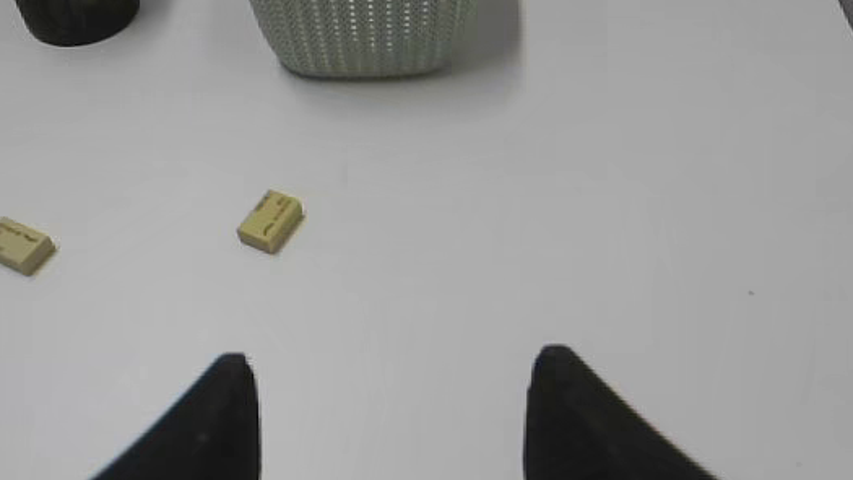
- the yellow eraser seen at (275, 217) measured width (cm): 2.2
